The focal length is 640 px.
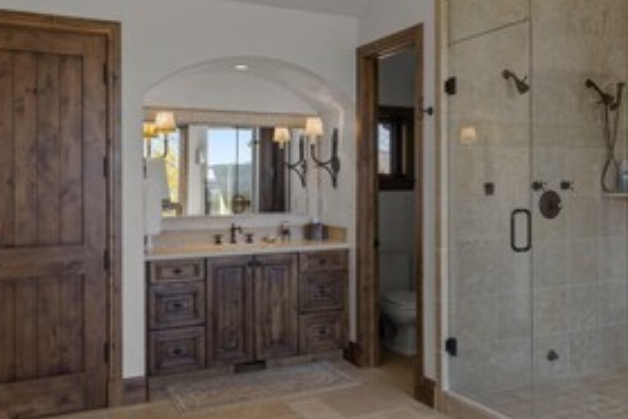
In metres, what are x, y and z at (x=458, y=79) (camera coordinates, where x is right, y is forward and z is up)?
(0.90, 3.86, 0.80)

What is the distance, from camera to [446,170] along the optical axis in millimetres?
3870

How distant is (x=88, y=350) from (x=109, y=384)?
25 cm

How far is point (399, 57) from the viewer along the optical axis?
18.3 feet

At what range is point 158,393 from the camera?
4.40 meters

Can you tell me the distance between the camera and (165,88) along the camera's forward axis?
4.95 m

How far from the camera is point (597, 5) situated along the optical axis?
4141 millimetres

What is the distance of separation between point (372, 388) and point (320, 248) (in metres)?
1.14

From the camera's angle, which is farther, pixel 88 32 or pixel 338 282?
pixel 338 282

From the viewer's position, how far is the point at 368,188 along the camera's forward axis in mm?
4795

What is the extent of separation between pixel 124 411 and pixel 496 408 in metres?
2.27

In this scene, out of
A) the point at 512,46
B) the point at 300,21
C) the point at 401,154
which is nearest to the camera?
the point at 512,46

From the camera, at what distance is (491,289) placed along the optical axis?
3.94 metres

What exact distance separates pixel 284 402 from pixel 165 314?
1033 millimetres

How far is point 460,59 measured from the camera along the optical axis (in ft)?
12.7

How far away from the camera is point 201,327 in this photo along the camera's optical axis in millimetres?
4602

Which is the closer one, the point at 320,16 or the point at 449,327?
the point at 449,327

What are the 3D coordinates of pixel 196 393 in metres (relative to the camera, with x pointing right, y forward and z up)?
(-0.76, 4.37, -1.22)

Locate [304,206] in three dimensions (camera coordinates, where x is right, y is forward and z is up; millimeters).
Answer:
(-54, 5459, 33)

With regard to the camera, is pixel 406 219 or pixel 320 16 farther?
pixel 406 219

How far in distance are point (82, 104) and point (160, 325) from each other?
5.08 feet

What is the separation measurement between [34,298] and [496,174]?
2906 millimetres

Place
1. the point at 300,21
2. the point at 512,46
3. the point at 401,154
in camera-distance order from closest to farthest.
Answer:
the point at 512,46 < the point at 300,21 < the point at 401,154
